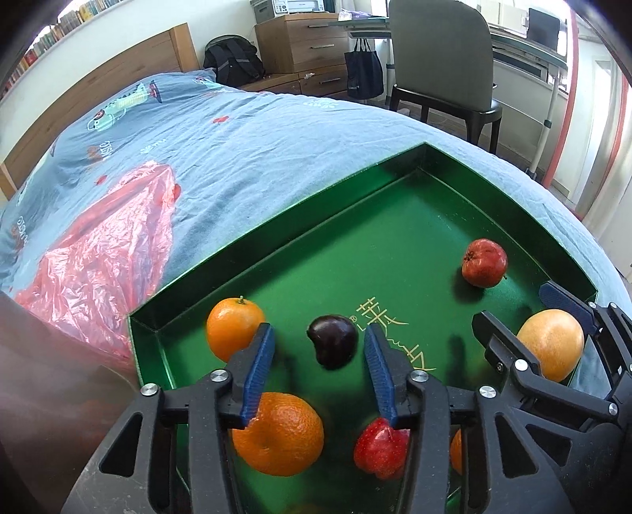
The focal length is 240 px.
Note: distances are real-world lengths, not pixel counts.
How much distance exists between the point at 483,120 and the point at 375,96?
0.88 metres

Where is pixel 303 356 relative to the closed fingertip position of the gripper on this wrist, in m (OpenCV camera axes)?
(-0.008, 0.019, 0.008)

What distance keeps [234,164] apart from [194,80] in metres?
1.02

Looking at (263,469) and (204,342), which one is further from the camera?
(204,342)

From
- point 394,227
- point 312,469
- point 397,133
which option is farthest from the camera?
point 397,133

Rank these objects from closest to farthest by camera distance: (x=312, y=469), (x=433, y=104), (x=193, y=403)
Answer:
(x=193, y=403) < (x=312, y=469) < (x=433, y=104)

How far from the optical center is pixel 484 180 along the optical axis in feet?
0.53

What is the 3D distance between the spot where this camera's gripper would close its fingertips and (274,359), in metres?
0.04

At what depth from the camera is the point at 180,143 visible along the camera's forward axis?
0.41 metres

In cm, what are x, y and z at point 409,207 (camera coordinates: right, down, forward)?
(8.0, -5.1, 19.4)

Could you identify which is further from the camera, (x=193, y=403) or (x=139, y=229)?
(x=139, y=229)

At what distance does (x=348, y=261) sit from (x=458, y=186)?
13.4cm

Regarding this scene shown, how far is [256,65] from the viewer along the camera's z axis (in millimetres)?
1079

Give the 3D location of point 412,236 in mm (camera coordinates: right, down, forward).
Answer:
(74, -24, 178)

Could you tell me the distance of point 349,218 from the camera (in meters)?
0.19

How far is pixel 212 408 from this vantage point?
2.40 inches

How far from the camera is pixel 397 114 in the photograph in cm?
34.3

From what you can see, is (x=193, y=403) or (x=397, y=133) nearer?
(x=193, y=403)

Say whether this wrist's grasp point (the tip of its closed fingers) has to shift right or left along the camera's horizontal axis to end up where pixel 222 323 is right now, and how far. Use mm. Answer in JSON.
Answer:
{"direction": "left", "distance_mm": 51}

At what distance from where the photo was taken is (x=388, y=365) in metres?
0.08

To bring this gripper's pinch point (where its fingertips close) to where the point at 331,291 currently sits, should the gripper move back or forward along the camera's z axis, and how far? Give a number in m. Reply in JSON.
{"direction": "forward", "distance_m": 0.030}

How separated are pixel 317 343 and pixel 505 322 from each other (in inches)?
5.13

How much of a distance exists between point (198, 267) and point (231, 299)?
4.0 cm

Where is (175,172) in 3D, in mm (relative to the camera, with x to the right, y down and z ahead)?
(-220, -147, 311)

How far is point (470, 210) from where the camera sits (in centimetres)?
18.5

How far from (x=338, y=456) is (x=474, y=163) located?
0.988ft

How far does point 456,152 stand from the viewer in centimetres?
23.6
